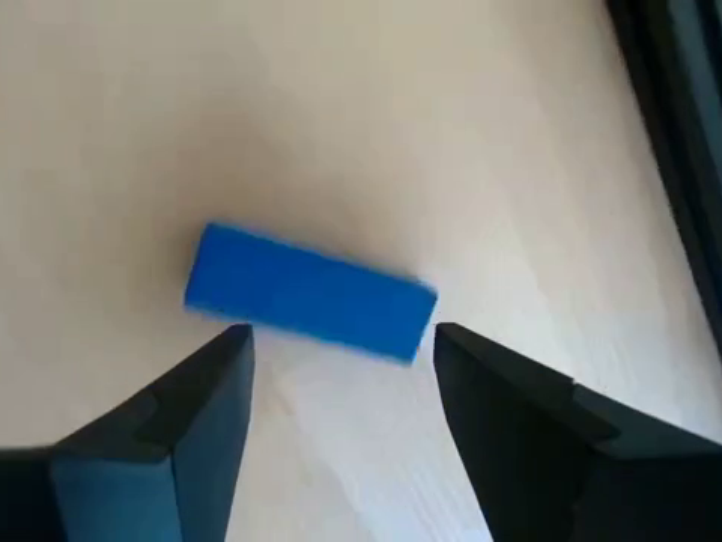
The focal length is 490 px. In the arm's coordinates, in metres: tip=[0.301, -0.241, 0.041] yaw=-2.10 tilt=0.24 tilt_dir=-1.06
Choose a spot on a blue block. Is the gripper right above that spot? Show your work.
Blue block: pixel (312, 294)
Spot straight below the gripper: (321, 320)
Error right in the picture ~ -0.003 m
Error up in the picture ~ 0.009 m
Picture right, in the arm's axes = (cos(yaw), sin(yaw)) = (cos(-2.10), sin(-2.10)) = (-0.505, -0.863)
Picture up, in the arm's axes = (-sin(yaw), cos(yaw)) = (0.863, -0.505)
Move = error right * picture right + error up * picture up = -0.003 * (-0.505, -0.863) + 0.009 * (0.863, -0.505) = (0.009, -0.002) m
New position = tip + move = (0.301, -0.241) + (0.009, -0.002) = (0.310, -0.243) m
Length of the move = sqrt(0.009**2 + (-0.002)**2) = 0.009 m
Lined up (within 0.02 m)? 0.009 < 0.02, so yes
